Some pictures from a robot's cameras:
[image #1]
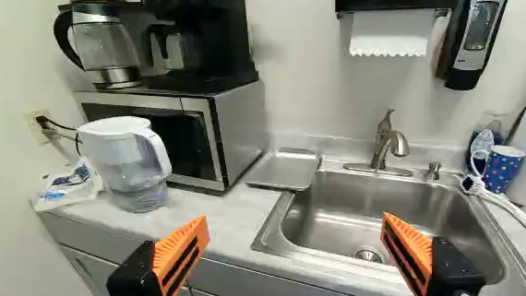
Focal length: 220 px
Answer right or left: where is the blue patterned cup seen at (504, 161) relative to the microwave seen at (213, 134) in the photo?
right
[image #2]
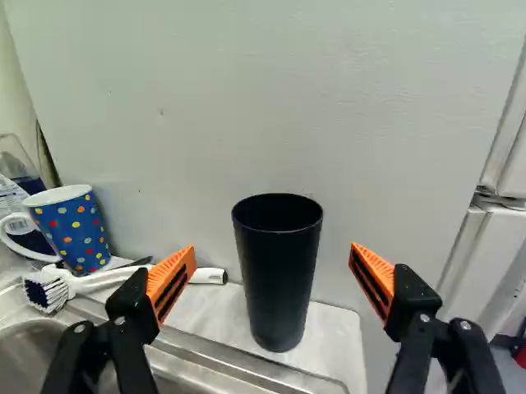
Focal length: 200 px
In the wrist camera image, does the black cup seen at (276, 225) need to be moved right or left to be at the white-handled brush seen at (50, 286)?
left
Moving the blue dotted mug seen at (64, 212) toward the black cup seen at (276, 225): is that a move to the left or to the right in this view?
right
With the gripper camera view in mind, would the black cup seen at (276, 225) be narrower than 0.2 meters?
yep
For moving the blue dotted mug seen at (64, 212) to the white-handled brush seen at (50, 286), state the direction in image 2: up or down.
down
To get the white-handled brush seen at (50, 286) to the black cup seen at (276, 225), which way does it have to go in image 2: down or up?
up
